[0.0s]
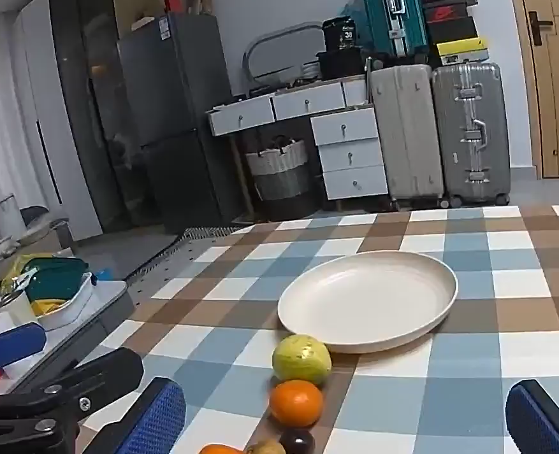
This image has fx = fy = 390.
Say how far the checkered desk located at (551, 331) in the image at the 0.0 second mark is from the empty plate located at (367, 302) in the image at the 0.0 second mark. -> About 205 mm
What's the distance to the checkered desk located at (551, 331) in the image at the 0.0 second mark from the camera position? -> About 295 mm
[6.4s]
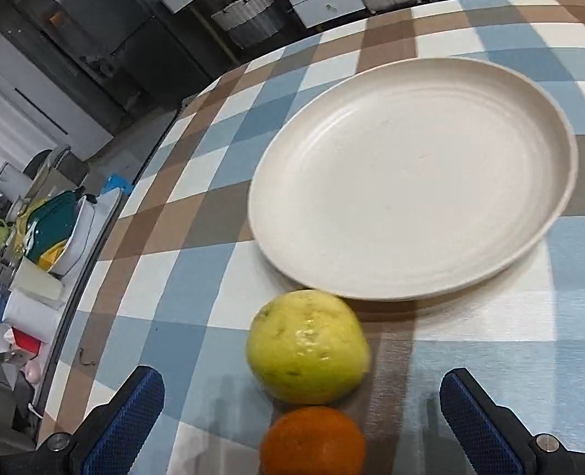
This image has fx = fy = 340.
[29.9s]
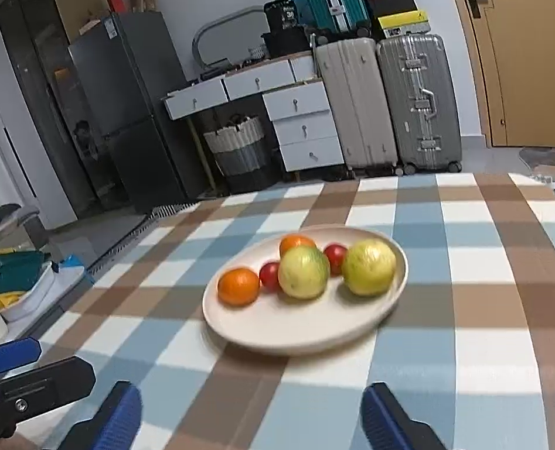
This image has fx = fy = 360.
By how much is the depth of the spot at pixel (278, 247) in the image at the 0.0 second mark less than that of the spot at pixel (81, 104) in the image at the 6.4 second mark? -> 1756 mm
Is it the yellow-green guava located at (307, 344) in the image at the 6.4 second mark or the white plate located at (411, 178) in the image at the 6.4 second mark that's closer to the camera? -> The yellow-green guava
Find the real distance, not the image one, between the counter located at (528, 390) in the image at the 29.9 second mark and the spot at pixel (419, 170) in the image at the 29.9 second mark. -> About 1782 mm
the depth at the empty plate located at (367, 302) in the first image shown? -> About 429 mm
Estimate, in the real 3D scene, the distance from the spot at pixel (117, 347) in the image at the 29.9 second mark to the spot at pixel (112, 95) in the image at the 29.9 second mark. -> About 2268 mm
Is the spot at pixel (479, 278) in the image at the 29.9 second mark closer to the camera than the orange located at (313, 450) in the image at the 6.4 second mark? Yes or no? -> No
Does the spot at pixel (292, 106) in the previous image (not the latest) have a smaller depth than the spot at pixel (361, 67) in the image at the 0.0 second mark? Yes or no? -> Yes
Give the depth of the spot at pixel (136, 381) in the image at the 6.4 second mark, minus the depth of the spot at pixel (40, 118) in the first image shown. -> -2918 mm
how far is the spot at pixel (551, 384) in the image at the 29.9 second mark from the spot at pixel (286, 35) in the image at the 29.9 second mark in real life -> About 1964 mm
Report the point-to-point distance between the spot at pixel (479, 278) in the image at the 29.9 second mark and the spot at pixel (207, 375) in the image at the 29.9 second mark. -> About 265 mm
